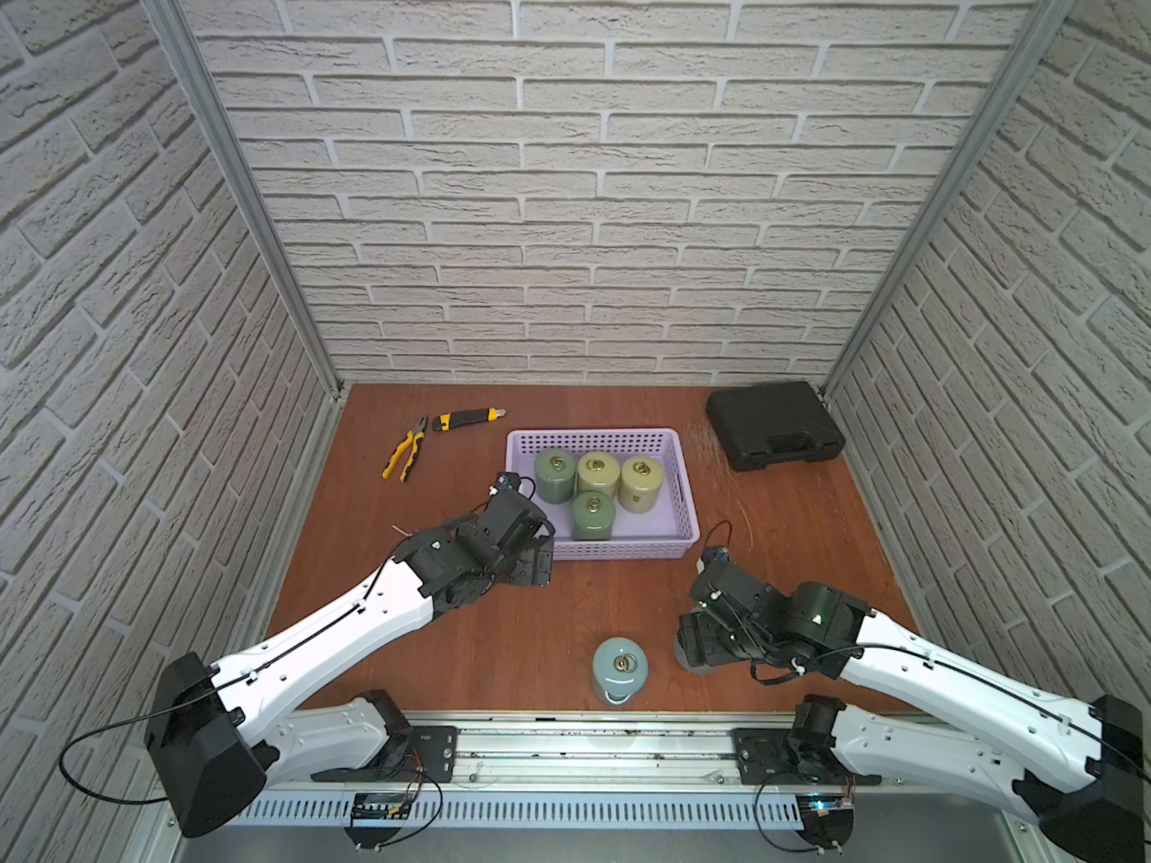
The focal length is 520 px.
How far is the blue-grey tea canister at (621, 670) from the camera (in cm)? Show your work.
Endpoints: (593, 670), (649, 670)
True size ≈ 8.1 cm
Size in pixels = 649 − 593 = 56 px
Distance from the camera = focal length × true size ÷ size in pixels = 520 × 8.1 ÷ 56 = 75.2 cm
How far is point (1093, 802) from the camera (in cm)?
39.9
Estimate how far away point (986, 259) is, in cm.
81.8
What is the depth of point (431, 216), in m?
0.949
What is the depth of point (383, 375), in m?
1.254
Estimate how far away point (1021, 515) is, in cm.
74.9
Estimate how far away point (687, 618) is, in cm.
69.5
